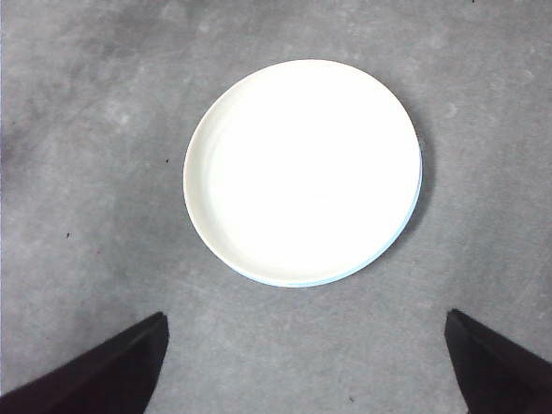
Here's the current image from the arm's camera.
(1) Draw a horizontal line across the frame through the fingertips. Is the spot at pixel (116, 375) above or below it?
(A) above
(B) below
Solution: (B) below
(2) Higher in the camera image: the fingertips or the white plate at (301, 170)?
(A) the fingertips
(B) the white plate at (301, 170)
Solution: (B) the white plate at (301, 170)
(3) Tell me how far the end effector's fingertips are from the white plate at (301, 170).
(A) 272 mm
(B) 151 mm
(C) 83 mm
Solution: (A) 272 mm
